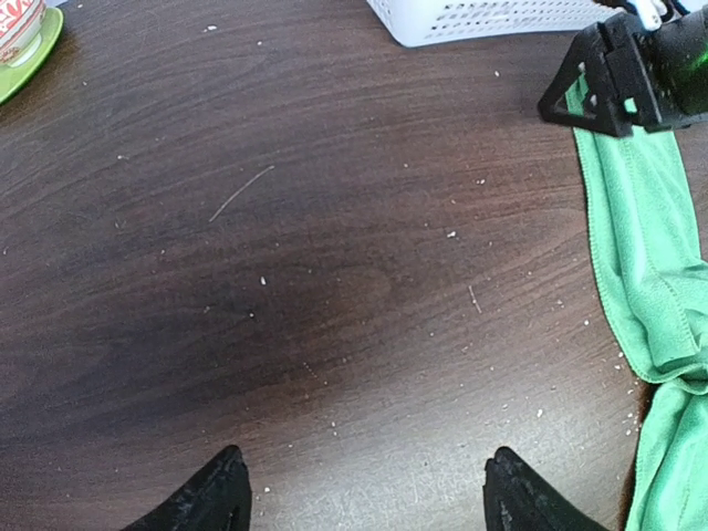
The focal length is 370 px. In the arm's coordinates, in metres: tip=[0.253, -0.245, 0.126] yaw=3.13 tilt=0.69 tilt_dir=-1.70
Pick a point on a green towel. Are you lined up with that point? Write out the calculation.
Green towel: pixel (645, 243)
Spot straight below the gripper: (347, 418)
Offset right in the picture ≈ 0.235 m
Offset up in the picture ≈ 0.116 m
Picture right, in the arm's axes = (cos(yaw), sin(yaw)) = (cos(3.13), sin(3.13)) = (-1.000, 0.012)
Picture up, in the arm's axes = (-sin(yaw), cos(yaw)) = (-0.012, -1.000)
Move = offset right * picture right + offset up * picture up = 0.235 * (-1.000, 0.012) + 0.116 * (-0.012, -1.000) = (-0.236, -0.113) m
Goal = tip + move = (0.253, -0.245) + (-0.236, -0.113) = (0.017, -0.358) m
Length of the move = sqrt((-0.236)^2 + (-0.113)^2) = 0.262 m
Lined up (within 0.02 m)? 0.262 >= 0.02, so no
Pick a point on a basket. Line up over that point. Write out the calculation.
Basket: pixel (418, 22)
Spot straight below the gripper: (347, 418)
Offset right in the picture ≈ 0.043 m
Offset up in the picture ≈ 0.264 m
Picture right, in the arm's axes = (cos(yaw), sin(yaw)) = (cos(3.13), sin(3.13)) = (-1.000, 0.012)
Picture up, in the arm's axes = (-sin(yaw), cos(yaw)) = (-0.012, -1.000)
Move = offset right * picture right + offset up * picture up = 0.043 * (-1.000, 0.012) + 0.264 * (-0.012, -1.000) = (-0.046, -0.263) m
Goal = tip + move = (0.253, -0.245) + (-0.046, -0.263) = (0.207, -0.508) m
Length of the move = sqrt((-0.046)^2 + (-0.263)^2) = 0.267 m
Already lined up (within 0.02 m)? 0.267 >= 0.02, so no
